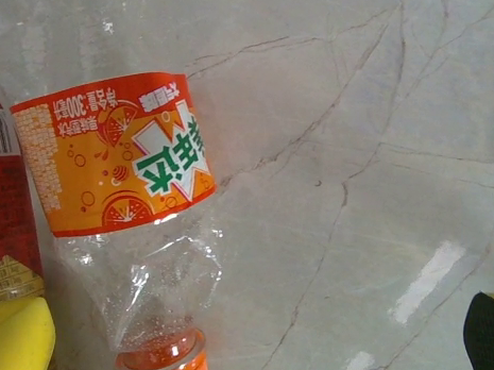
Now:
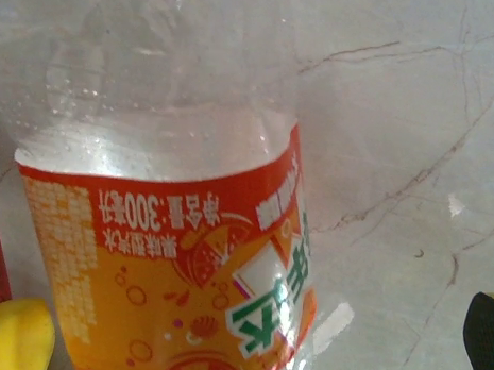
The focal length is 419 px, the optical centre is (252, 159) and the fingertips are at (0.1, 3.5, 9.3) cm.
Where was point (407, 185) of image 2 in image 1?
[304, 133]
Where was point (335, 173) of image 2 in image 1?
[253, 128]
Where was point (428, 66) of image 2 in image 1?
[309, 51]
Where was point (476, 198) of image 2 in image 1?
[353, 139]
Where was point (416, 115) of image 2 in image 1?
[305, 84]
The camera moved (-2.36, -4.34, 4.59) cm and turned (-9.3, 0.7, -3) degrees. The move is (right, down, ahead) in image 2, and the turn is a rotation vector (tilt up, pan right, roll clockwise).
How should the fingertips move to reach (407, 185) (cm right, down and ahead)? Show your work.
Same point in image 1: (304, 133)
Lens distortion: small
With the camera's turn undone = (304, 133) rotated by (9.3, -0.7, 3) degrees = (303, 66)
Parallax in y = 66 − 185 = -119 px
Pixels from centre = 66 − 159 = -93 px
Depth = (focal length × move down − pixels from centre × move ahead) / parallax = (419 × (-4.34) − (-93) × 4.59) / (-119) = (-1818.46 − (-426.87)) / (-119) = -1391.59 / (-119) = 11.7 cm
Right of the camera = (x − centre x) × depth / focal length = (407 − 252) × 11.7 / 419 = 4.3 cm
Down from the camera = (y − centre y) × depth / focal length = (185 − 159) × 11.7 / 419 = 0.7 cm
From the fingertips = (right, down, depth) − fingertips = (4.3, 0.7, 11.7) − (0.1, 3.5, 9.3) = (4.2, -2.8, 2.4) cm
Would the fingertips close on that exact spot? no
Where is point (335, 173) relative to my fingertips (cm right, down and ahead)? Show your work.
Same point in image 1: (253, 128)
Lens distortion: small
With the camera's turn undone = (253, 128) rotated by (9.3, -0.7, 3) degrees = (251, 58)
Parallax in y = 58 − 173 = -115 px
Pixels from centre = 58 − 159 = -101 px
Depth = (focal length × move down − pixels from centre × move ahead) / parallax = (419 × (-4.34) − (-101) × 4.59) / (-115) = (-1818.46 − (-463.59)) / (-115) = -1354.87 / (-115) = 11.8 cm
Right of the camera = (x − centre x) × depth / focal length = (335 − 252) × 11.8 / 419 = 2.3 cm
Down from the camera = (y − centre y) × depth / focal length = (173 − 159) × 11.8 / 419 = 0.4 cm
From the fingertips = (right, down, depth) − fingertips = (2.3, 0.4, 11.8) − (0.1, 3.5, 9.3) = (2.2, -3.1, 2.5) cm
Would the fingertips close on that exact spot? no
